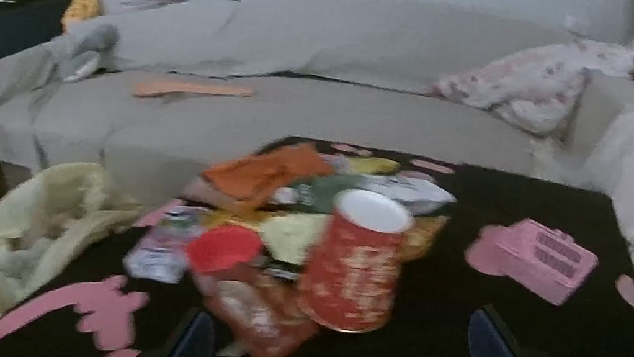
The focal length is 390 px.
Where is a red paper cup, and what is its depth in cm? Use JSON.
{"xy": [356, 267], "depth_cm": 24.8}
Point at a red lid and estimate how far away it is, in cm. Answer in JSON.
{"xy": [223, 249], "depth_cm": 32.0}
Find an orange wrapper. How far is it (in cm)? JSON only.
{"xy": [266, 174], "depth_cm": 39.9}
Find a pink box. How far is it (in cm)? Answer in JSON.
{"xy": [545, 261], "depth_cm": 31.2}
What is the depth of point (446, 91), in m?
0.995
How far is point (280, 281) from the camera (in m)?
0.294
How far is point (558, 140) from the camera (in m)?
0.794
